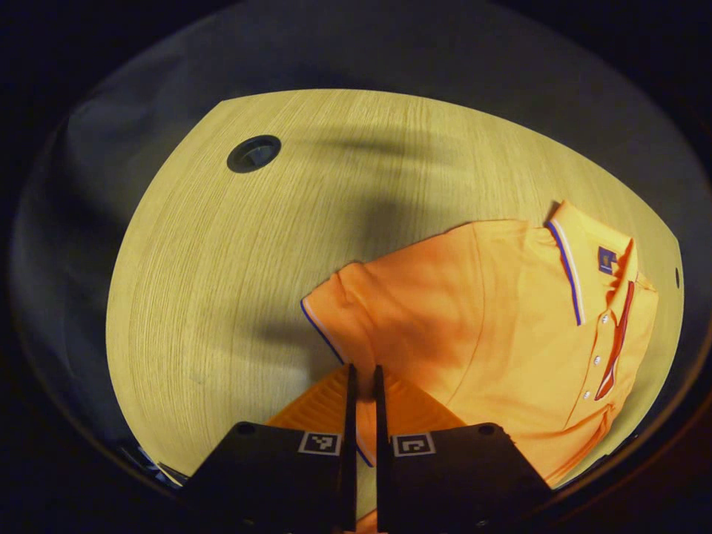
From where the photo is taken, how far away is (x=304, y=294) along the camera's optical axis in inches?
6.21

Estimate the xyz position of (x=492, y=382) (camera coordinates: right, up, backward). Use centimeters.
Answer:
(9.6, -9.3, -13.0)

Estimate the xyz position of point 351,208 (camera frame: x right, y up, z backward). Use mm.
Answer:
(-3, 49, -172)

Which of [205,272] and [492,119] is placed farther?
[492,119]

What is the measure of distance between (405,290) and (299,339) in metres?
0.080

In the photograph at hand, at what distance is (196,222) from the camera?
175 millimetres

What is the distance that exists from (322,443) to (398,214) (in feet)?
0.539

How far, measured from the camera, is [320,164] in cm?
18.5

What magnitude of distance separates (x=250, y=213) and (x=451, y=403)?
0.222 m

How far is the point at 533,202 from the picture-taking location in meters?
0.171

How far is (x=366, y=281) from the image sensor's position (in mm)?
154

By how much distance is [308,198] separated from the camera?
0.577 feet

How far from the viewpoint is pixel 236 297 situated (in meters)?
0.158

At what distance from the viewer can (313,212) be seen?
17.3 cm

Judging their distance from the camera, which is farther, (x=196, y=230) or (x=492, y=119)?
(x=492, y=119)

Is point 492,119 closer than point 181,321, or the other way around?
point 181,321

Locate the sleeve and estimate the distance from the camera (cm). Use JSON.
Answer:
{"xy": [366, 311], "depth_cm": 14.8}

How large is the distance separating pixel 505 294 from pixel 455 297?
4.1 centimetres
